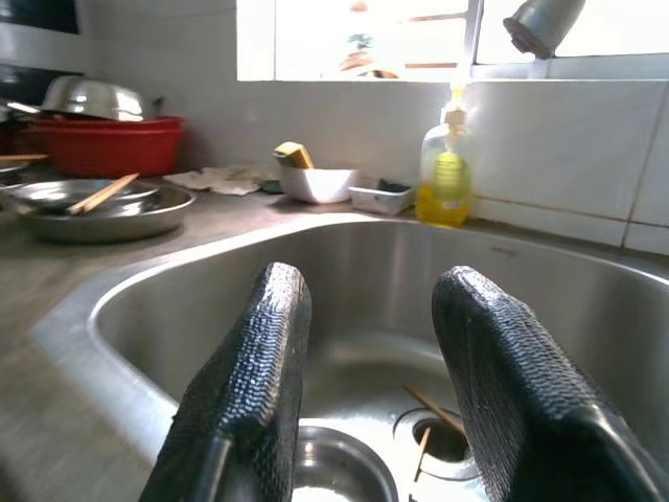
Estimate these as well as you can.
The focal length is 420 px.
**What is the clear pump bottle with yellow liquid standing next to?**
It is standing next to a small white tray, behind the sink.

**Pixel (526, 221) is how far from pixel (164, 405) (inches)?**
19.9 inches

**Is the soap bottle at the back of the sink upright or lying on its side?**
Upright

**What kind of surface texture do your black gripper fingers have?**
A fine, bumpy textured grid

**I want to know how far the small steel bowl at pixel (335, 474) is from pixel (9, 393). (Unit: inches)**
roughly 11.7 inches

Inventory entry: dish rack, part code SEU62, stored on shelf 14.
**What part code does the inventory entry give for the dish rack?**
The part code for the dish rack is SEU62.

